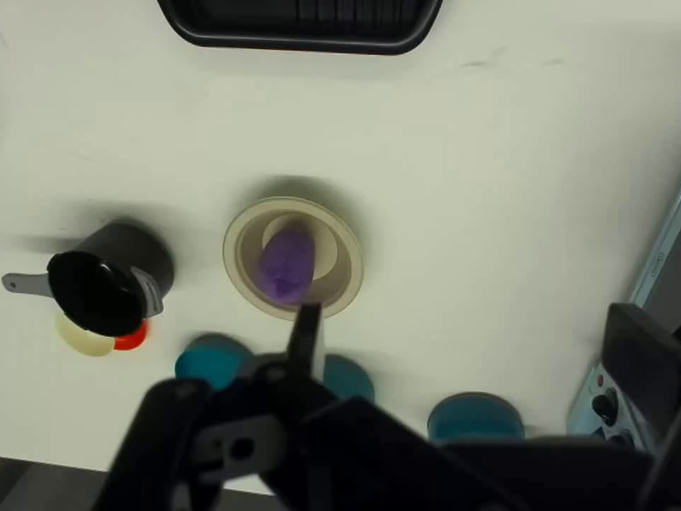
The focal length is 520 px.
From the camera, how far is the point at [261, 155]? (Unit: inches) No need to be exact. 21 inches
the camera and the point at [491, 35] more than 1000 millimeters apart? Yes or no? no
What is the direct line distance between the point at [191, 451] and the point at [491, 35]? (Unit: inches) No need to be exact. 18 inches
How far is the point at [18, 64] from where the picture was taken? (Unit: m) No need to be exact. 0.53 meters
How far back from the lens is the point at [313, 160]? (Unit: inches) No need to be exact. 21 inches
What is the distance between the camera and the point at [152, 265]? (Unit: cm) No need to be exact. 58 centimeters
